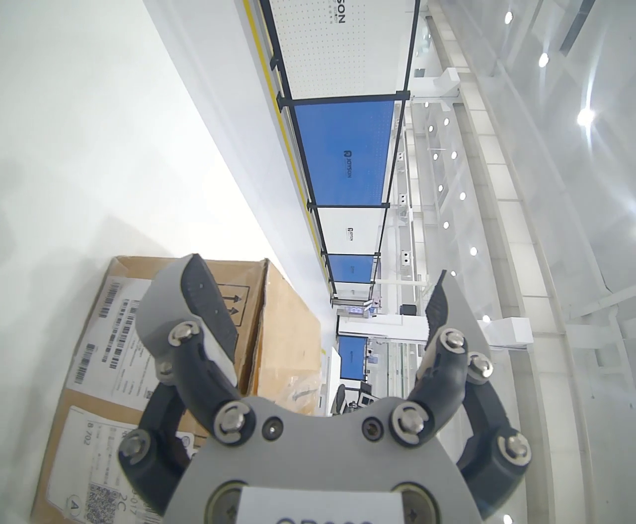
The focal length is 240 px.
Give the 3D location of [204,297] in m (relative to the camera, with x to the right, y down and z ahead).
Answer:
(-0.046, 0.014, 0.091)

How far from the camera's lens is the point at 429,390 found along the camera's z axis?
0.069 meters

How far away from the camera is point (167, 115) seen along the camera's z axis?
10.82 inches

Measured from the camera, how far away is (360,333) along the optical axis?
6196 millimetres

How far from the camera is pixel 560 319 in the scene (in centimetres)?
383.6

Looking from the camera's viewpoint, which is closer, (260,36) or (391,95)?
(260,36)

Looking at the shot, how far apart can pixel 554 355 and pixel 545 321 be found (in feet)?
1.876

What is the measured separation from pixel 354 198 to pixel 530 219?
376.4 cm

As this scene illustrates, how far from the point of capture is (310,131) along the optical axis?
7.898 feet

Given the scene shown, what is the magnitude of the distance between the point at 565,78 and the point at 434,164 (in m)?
3.606

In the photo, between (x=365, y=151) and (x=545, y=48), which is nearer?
(x=365, y=151)

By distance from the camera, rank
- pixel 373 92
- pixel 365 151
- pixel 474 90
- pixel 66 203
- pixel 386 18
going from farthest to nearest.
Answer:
pixel 474 90, pixel 365 151, pixel 373 92, pixel 386 18, pixel 66 203

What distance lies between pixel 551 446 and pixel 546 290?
2535mm

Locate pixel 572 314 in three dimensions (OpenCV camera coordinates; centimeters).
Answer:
(410.4, 87.1, 363.9)

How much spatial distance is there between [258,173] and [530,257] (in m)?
4.984

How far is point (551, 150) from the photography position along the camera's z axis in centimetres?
381.4

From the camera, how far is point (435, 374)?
0.239 ft

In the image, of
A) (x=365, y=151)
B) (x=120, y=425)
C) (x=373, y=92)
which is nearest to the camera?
(x=120, y=425)

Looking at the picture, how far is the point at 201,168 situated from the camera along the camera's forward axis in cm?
34.1

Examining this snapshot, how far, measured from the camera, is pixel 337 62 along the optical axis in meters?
1.834

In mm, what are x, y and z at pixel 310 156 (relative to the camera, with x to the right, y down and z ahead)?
(-153, -1204, 2671)

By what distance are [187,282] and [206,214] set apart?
310 mm
